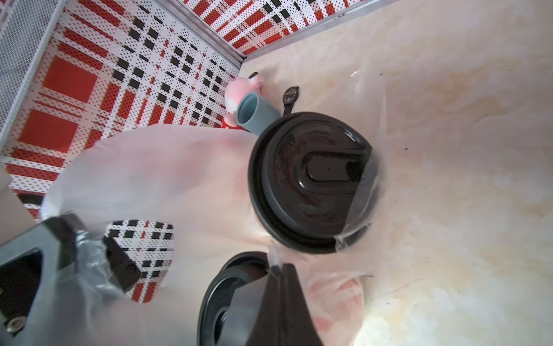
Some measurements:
Out of point (x=161, y=21) and point (x=441, y=256), which one is the farther away?
Answer: point (x=161, y=21)
Point (x=345, y=10): how much farther than point (x=484, y=229)? (in cm)
Answer: 23.3
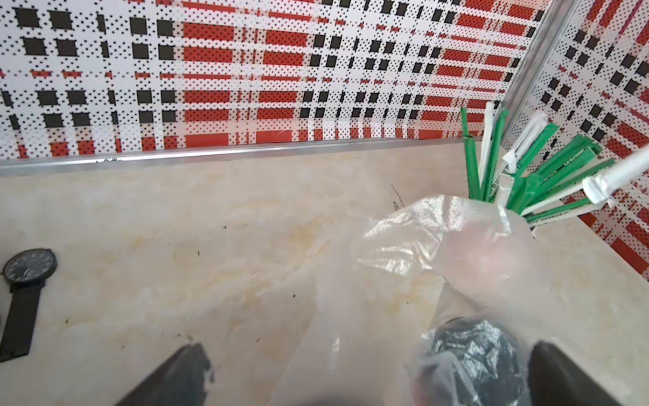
Out of point (x=82, y=87) and point (x=424, y=10), which one is the farther away?
Answer: point (x=424, y=10)
